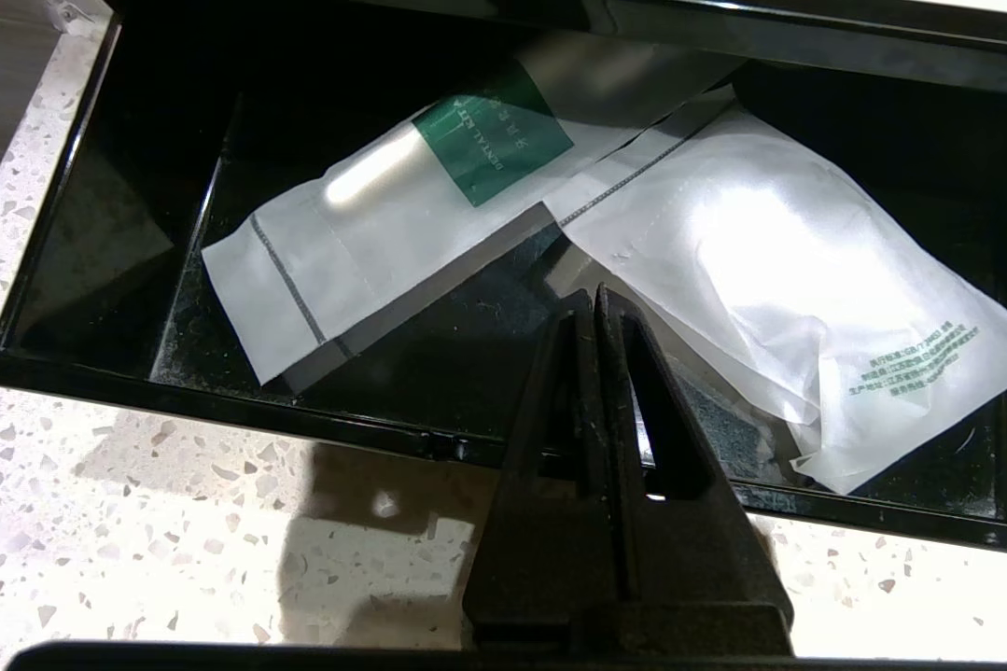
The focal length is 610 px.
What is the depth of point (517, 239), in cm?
14.8
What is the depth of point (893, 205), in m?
0.151
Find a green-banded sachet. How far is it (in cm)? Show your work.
Location: (493, 139)
Edges: (442, 166), (543, 100)
Apparent span = √((543 − 442)² + (166 − 100)²) = 121 px
Actual span ≈ 2.8 cm
Depth = focal length × actual span / apparent span = 610 × 2.8 / 121 = 14.1 cm
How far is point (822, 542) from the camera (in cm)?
14.2
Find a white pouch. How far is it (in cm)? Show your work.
Location: (785, 270)
Edges: (674, 151), (946, 429)
Apparent span = √((946 − 674)² + (429 − 151)²) = 389 px
Actual span ≈ 7.9 cm
Depth = focal length × actual span / apparent span = 610 × 7.9 / 389 = 12.4 cm
